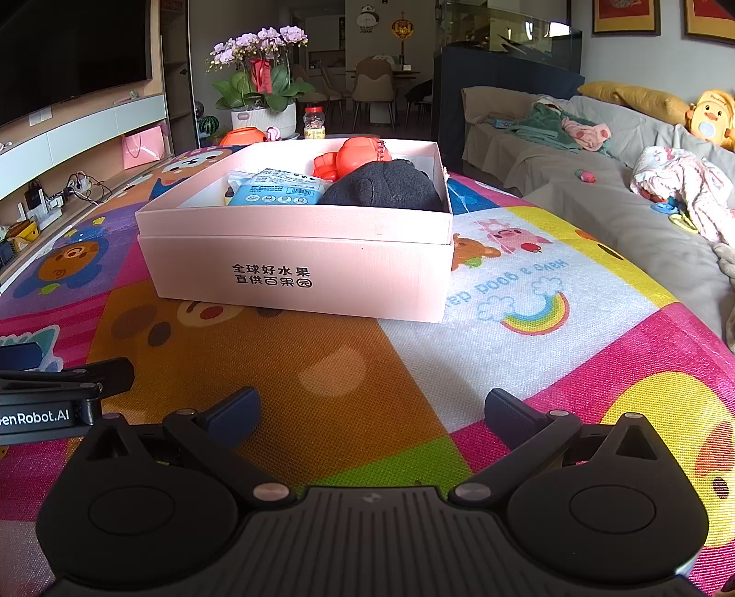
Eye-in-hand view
- What's the depth of point (x=152, y=376) in this frame? Roughly is fine.
- 16 cm.
- Give the depth of point (x=291, y=442) relative to the camera. Roughly is fine.
- Looks like 13 cm.
- Let me know the depth of point (x=298, y=433). Roughly is fine.
- 14 cm, roughly.
